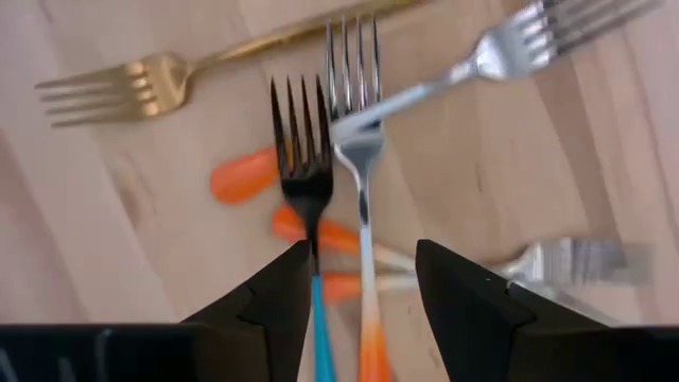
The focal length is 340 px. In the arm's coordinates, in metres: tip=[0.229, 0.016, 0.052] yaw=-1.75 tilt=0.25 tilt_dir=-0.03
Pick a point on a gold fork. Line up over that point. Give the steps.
Gold fork: at (131, 91)
Going straight down, the gripper lands at: (363, 215)
Offset right in the image ≈ -0.112 m
Offset up in the image ≈ 0.060 m
Image right, in the arm's axes = (cos(yaw), sin(yaw)) = (cos(-1.75), sin(-1.75)) = (-0.178, -0.984)
Image up, in the arm's axes = (-sin(yaw), cos(yaw)) = (0.984, -0.178)
Move = offset right × image right + offset up × image up = -0.112 × (-0.178, -0.984) + 0.060 × (0.984, -0.178) = (0.079, 0.100) m
Goal = tip + move = (0.229, 0.016) + (0.079, 0.100) = (0.308, 0.116) m
Length of the move = √(0.079² + 0.100²) = 0.127 m
Lined up to begin with (within 0.02 m)? 0.127 ≥ 0.02, so no
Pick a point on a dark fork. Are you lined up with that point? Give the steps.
Dark fork: at (305, 174)
Going straight down, the gripper lands at: (363, 215)
Offset right in the image ≈ -0.028 m
Offset up in the image ≈ 0.020 m
Image right, in the arm's axes = (cos(yaw), sin(yaw)) = (cos(-1.75), sin(-1.75)) = (-0.178, -0.984)
Image up, in the arm's axes = (-sin(yaw), cos(yaw)) = (0.984, -0.178)
Move = offset right × image right + offset up × image up = -0.028 × (-0.178, -0.984) + 0.020 × (0.984, -0.178) = (0.025, 0.024) m
Goal = tip + move = (0.229, 0.016) + (0.025, 0.024) = (0.254, 0.040) m
Length of the move = √(0.025² + 0.024²) = 0.035 m
Lined up (within 0.02 m)? 0.035 ≥ 0.02, so no
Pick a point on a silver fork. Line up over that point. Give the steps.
Silver fork: at (555, 25)
Going straight down, the gripper lands at: (363, 215)
Offset right in the image ≈ 0.089 m
Offset up in the image ≈ 0.091 m
Image right, in the arm's axes = (cos(yaw), sin(yaw)) = (cos(-1.75), sin(-1.75)) = (-0.178, -0.984)
Image up, in the arm's axes = (-sin(yaw), cos(yaw)) = (0.984, -0.178)
Move = offset right × image right + offset up × image up = 0.089 × (-0.178, -0.984) + 0.091 × (0.984, -0.178) = (0.074, -0.104) m
Goal = tip + move = (0.229, 0.016) + (0.074, -0.104) = (0.303, -0.088) m
Length of the move = √(0.074² + (-0.104)²) = 0.128 m
Lined up to begin with (within 0.02 m)? 0.128 ≥ 0.02, so no
